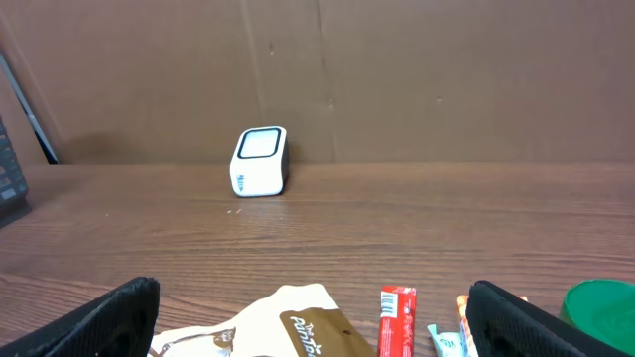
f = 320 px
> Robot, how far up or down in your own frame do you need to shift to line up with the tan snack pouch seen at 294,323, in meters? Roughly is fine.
down: 0.16 m
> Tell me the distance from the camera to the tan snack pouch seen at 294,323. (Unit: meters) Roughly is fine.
0.28 m
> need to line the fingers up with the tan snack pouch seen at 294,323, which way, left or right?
left
